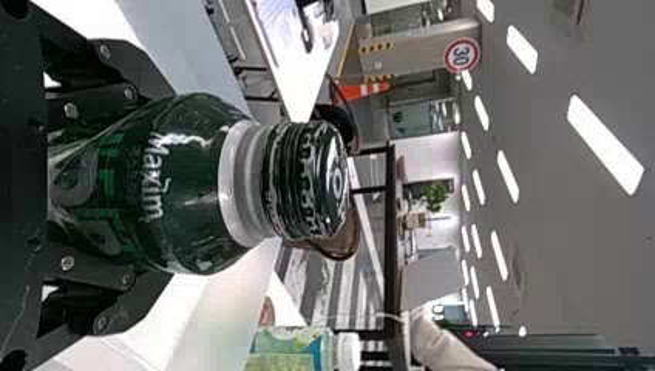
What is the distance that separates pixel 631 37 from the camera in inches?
101.49

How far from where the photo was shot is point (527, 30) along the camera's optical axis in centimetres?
456.9

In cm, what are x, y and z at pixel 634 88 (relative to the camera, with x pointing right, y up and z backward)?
(239.7, 74.8, -259.6)

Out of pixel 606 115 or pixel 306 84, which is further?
pixel 606 115

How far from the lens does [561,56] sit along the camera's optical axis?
3.70 meters

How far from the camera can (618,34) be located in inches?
107.34

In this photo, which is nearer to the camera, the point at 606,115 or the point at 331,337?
the point at 331,337

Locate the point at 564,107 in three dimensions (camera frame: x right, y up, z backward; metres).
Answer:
(2.679, 0.872, -3.750)

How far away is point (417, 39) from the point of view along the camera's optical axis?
307.70 inches

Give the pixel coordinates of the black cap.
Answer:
(309, 181)

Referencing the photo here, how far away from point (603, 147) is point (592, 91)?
1.836ft

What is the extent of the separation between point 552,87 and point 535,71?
58.0 cm

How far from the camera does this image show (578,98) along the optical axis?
134.94 inches

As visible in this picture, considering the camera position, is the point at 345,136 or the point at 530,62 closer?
the point at 345,136

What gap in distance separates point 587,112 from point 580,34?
0.77m

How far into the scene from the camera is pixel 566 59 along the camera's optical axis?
3605 millimetres

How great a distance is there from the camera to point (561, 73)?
3734mm

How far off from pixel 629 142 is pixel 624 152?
0.319 ft
